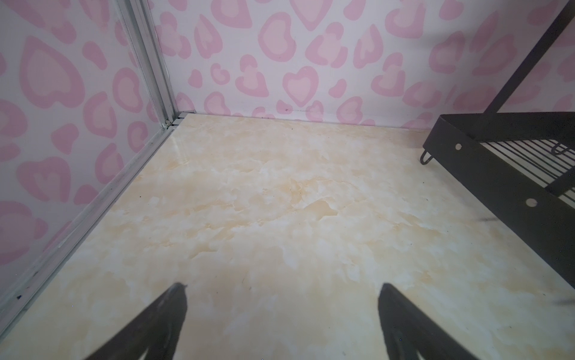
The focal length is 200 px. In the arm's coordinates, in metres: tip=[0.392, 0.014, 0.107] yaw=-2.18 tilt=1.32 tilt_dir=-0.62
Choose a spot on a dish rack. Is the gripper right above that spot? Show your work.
Dish rack: at (498, 184)
Spot straight below the gripper: (271, 350)
Error right in the image ~ 0.253 m
Error up in the image ~ 0.128 m
Image right, in the arm's axes = (cos(yaw), sin(yaw)) = (cos(-2.18), sin(-2.18)) = (-0.572, -0.820)
Image up, in the arm's axes = (-sin(yaw), cos(yaw)) = (0.820, -0.572)
Move = error right * image right + error up * image up = 0.253 * (-0.572, -0.820) + 0.128 * (0.820, -0.572) = (-0.040, -0.281) m
New position = tip + move = (0.392, 0.014) + (-0.040, -0.281) = (0.352, -0.267) m
Distance to move = sqrt((-0.040)**2 + (-0.281)**2) = 0.284 m
Lined up (within 0.02 m)? 0.284 >= 0.02, so no
